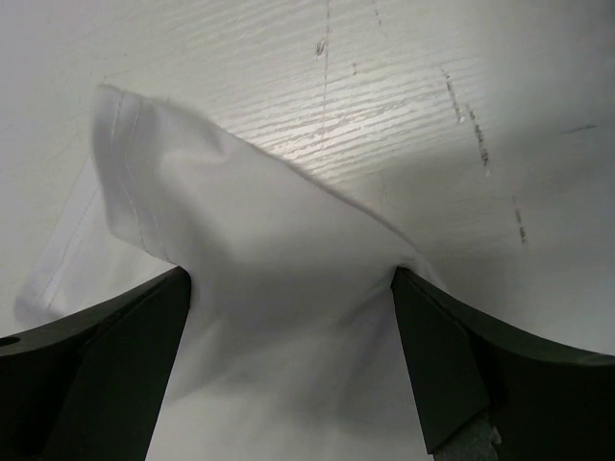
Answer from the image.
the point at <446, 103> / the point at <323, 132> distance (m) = 0.046
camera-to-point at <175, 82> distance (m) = 0.154
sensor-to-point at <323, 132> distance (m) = 0.146
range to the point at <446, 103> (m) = 0.135
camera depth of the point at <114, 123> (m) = 0.161
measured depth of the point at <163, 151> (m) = 0.155
